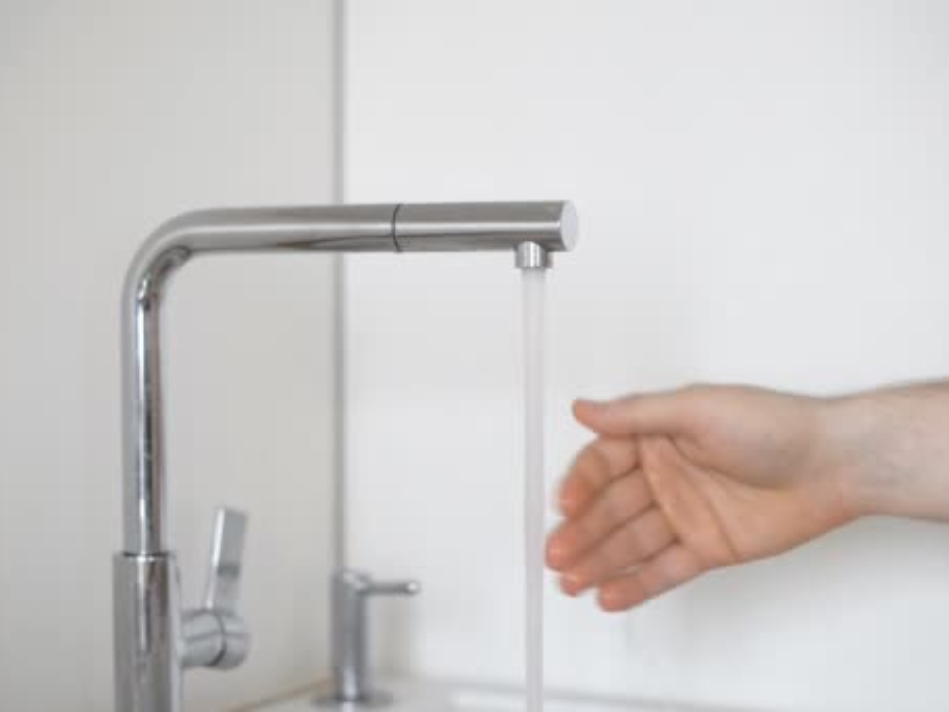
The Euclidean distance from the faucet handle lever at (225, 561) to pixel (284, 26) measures 0.5 metres.
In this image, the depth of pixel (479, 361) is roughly 1.5 metres.
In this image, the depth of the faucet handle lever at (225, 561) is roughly 1.2 metres.
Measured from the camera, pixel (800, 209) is 1.4 metres away.
